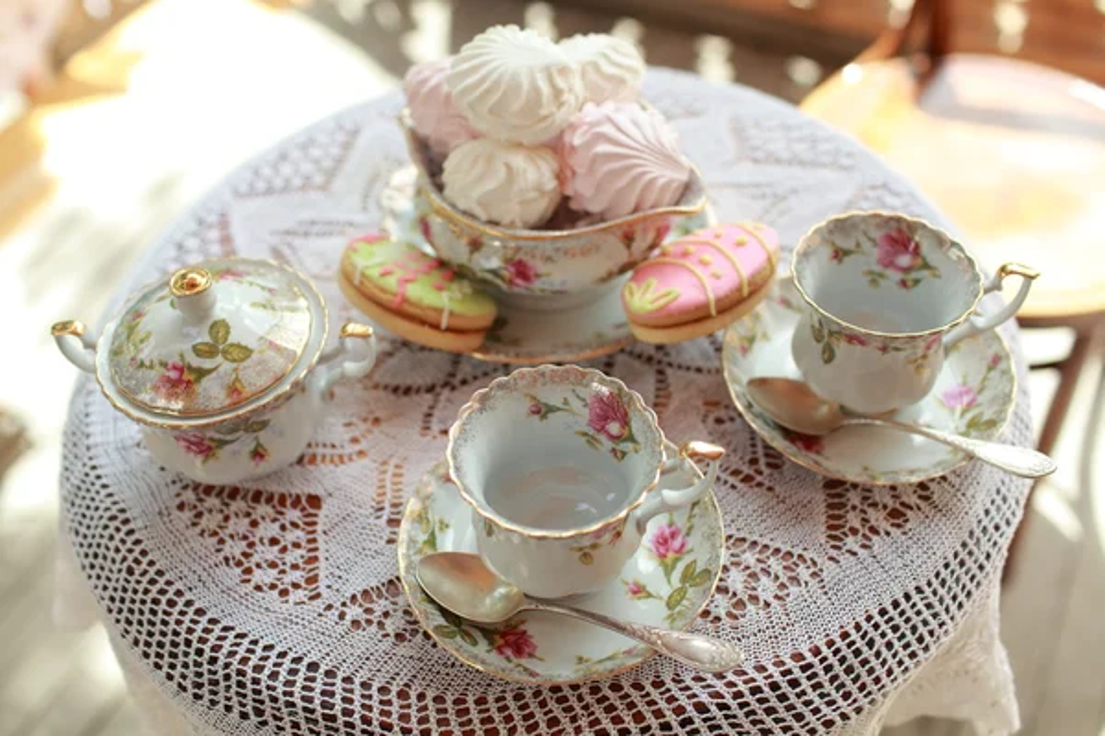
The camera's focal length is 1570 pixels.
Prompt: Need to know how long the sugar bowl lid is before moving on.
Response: I make the sugar bowl lid about 9.6 cm.

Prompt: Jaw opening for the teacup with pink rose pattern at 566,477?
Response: I'd put it at 9.9 cm.

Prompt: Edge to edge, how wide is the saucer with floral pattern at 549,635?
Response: 13.2 cm, roughly.

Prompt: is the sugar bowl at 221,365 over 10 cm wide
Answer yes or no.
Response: Yes.

